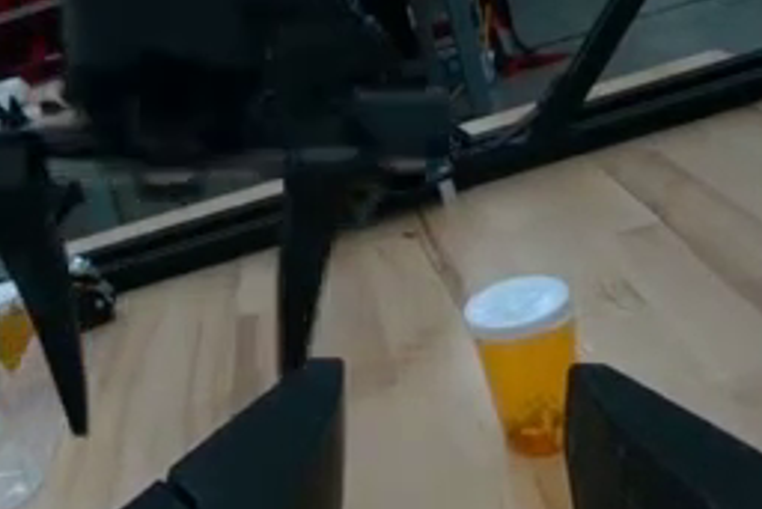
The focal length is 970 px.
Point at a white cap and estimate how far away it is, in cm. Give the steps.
Pixel: (519, 308)
Endpoints: (466, 321), (570, 295)
Size in the image = sqrt((570 - 466)^2 + (321 - 295)^2) = 107 px
Physical size ≈ 4.4 cm
Distance = focal length * physical size / size in the image = 970 * 4.4 / 107 = 39.9 cm
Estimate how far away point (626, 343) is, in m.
0.489
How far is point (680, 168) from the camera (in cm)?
69.2
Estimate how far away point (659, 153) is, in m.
0.738
